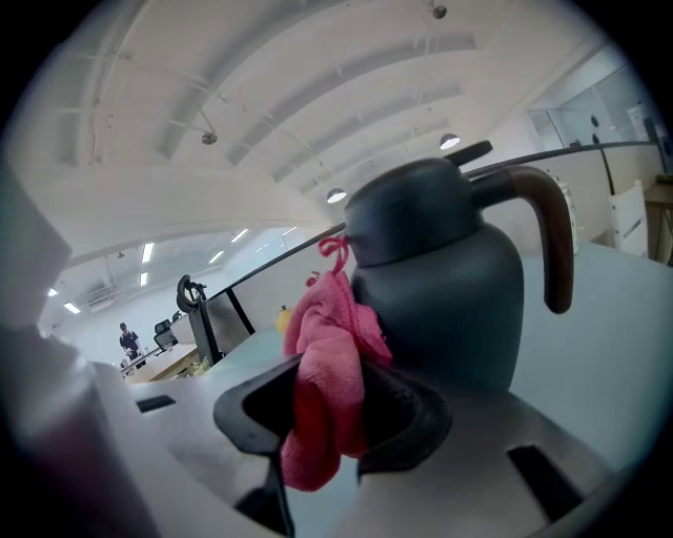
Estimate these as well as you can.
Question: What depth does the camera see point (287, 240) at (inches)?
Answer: 213.7 inches

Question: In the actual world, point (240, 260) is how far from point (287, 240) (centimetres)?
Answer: 224.2 centimetres

